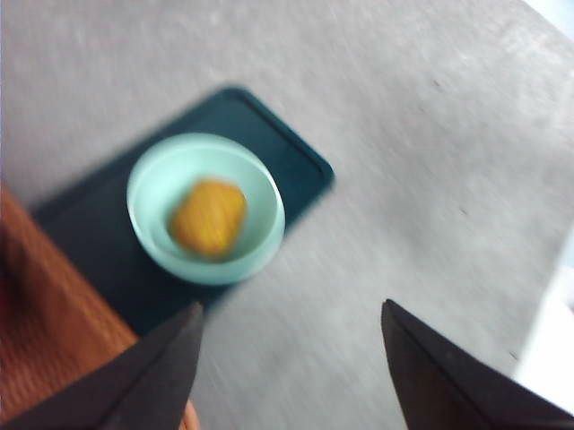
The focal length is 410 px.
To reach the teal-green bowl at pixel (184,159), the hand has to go left.
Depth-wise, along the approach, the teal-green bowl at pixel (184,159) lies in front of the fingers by 0.249 m.
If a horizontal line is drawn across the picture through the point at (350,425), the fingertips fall above it.
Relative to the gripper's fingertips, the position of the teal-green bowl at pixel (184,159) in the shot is higher.
